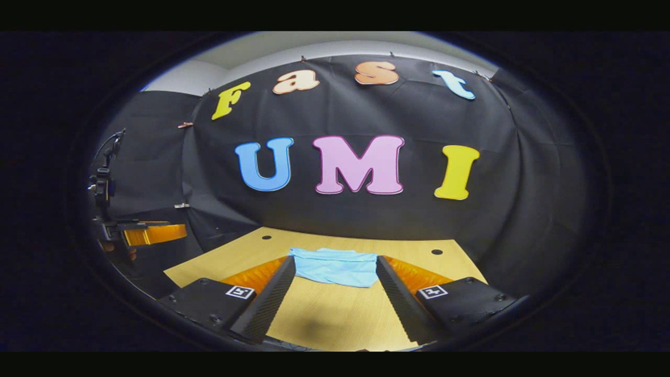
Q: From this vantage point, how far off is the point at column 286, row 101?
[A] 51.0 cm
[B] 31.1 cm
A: A
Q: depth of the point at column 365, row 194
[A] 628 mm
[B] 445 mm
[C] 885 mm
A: A
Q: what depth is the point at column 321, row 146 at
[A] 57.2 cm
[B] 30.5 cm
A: A
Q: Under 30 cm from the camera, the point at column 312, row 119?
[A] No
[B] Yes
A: A
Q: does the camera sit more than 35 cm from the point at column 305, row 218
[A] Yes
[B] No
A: A
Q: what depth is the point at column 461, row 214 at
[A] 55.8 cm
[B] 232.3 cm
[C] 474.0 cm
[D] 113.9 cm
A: A
